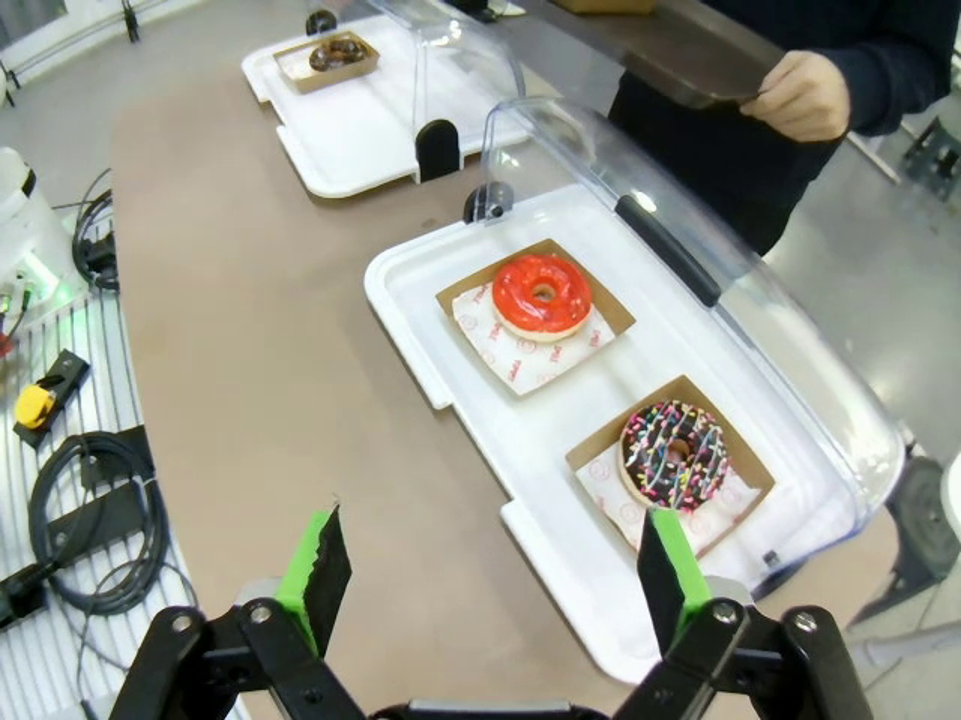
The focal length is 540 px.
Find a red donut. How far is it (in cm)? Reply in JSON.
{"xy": [542, 293], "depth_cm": 50.0}
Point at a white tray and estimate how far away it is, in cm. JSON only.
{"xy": [526, 435], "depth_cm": 45.8}
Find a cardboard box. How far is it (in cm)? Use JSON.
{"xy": [302, 75], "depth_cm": 74.0}
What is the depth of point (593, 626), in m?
0.36
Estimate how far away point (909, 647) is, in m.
0.64
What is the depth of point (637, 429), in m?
0.43
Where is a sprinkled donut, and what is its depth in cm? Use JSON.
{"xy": [676, 461], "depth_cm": 41.5}
